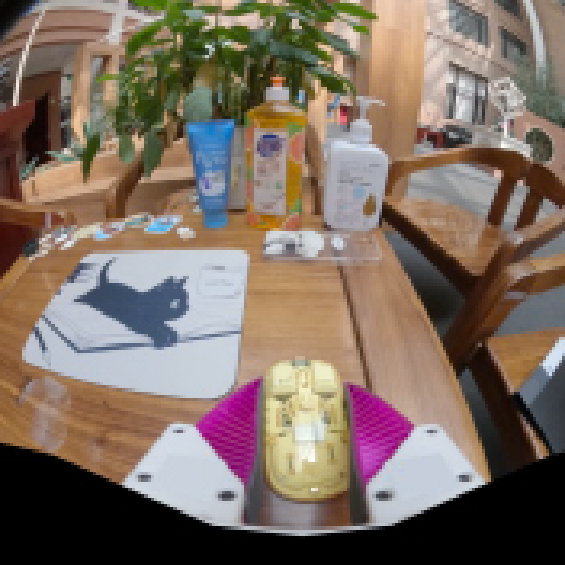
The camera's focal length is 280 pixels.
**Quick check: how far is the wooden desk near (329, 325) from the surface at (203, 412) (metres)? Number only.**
0.14

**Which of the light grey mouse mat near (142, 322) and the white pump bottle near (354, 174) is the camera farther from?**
white pump bottle

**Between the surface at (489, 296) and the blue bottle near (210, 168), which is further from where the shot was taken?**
surface at (489, 296)

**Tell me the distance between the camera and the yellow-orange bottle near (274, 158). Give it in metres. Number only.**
0.34

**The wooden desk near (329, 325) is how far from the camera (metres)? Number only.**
0.26

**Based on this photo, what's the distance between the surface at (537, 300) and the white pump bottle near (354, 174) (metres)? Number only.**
1.65

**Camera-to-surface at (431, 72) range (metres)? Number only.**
4.30

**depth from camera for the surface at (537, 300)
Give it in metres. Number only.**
1.15

